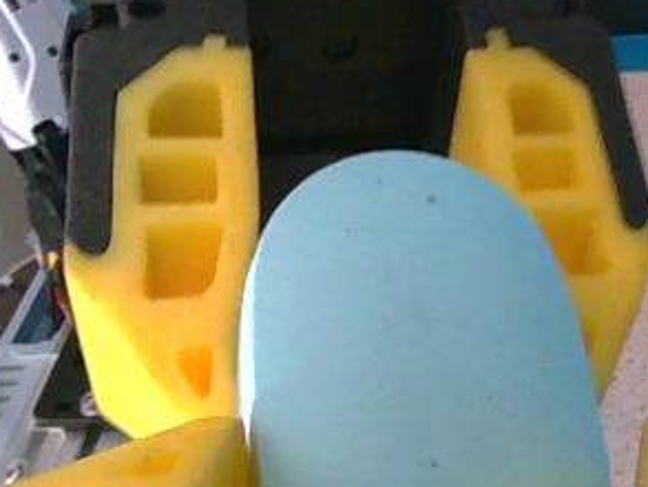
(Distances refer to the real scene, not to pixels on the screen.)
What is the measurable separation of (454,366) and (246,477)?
0.024 meters

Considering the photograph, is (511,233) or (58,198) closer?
(511,233)

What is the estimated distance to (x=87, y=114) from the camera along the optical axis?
0.419ft

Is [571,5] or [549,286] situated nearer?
[549,286]

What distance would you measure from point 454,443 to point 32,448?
46.3cm

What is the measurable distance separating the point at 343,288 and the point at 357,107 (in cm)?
7.7

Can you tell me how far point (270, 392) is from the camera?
9.4 centimetres

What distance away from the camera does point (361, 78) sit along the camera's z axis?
6.48 inches

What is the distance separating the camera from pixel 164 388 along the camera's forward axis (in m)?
0.112

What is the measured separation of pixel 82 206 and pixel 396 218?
0.145ft

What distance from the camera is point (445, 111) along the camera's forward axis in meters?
0.159

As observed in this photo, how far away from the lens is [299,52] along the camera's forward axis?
159 mm

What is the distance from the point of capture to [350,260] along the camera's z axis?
0.101 meters

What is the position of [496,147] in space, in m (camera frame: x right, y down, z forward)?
(0.026, -0.015, 0.130)

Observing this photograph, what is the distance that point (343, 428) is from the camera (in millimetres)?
92

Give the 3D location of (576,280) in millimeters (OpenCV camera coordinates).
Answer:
(36, 5, 121)

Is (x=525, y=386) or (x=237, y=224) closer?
(x=525, y=386)

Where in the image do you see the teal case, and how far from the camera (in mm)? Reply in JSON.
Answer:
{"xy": [414, 399], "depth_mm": 94}
